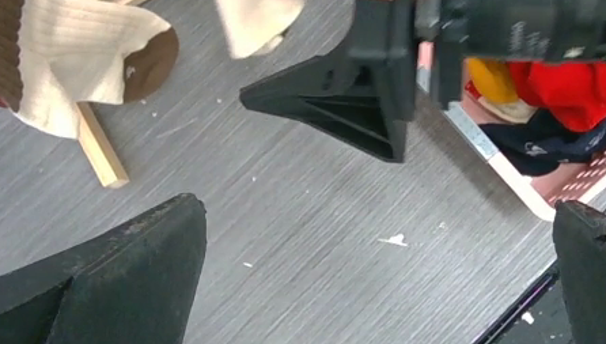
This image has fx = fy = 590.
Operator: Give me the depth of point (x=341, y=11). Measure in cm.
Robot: ~49.9 cm
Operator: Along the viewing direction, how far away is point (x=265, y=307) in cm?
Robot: ~48.5 cm
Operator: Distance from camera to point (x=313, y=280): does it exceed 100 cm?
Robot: no
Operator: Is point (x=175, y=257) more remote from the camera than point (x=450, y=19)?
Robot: no
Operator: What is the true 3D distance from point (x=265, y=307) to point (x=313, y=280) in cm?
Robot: ~4.3 cm
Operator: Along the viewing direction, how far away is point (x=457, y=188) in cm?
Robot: ~46.9 cm
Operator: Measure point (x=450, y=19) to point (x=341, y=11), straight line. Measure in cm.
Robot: ~32.6 cm
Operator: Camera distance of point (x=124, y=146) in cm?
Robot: ~51.7 cm
